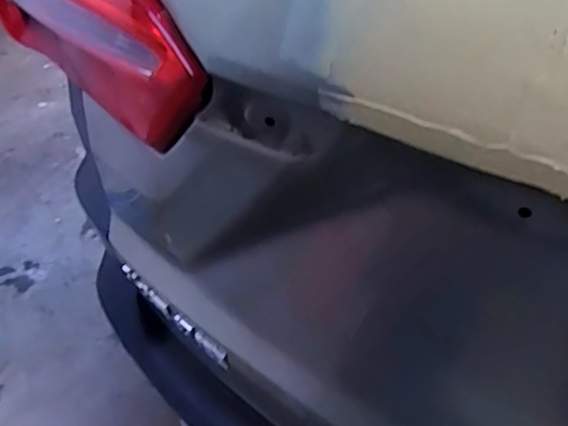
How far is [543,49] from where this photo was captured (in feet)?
0.782

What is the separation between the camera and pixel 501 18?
0.808ft

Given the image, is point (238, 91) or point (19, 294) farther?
point (19, 294)

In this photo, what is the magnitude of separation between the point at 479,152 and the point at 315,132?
0.338ft

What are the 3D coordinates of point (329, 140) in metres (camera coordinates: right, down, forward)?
(0.026, -0.043, 0.345)

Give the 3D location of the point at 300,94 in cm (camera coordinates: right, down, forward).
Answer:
(0.9, -6.5, 32.6)

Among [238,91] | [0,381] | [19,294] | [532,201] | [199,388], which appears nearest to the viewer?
[532,201]

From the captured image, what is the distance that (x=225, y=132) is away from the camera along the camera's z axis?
1.298ft

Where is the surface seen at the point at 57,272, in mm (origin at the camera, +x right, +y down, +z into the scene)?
(-648, 170, 1656)

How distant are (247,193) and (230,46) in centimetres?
11.7

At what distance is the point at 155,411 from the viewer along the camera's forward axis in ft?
4.514

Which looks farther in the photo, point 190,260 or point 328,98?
point 190,260

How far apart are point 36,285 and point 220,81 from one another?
1.473 meters

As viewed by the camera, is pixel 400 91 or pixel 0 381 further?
pixel 0 381

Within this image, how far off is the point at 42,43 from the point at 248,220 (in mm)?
273

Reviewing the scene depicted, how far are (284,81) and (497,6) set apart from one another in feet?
0.394

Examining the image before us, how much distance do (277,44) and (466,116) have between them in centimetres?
11.3

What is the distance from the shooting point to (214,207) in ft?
1.582

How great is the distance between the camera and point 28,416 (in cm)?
140.6

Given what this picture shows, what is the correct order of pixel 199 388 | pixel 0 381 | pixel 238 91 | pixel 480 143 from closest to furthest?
1. pixel 480 143
2. pixel 238 91
3. pixel 199 388
4. pixel 0 381

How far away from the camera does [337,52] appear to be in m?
0.295

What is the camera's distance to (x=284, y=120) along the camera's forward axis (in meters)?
0.358

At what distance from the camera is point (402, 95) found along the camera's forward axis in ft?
0.930
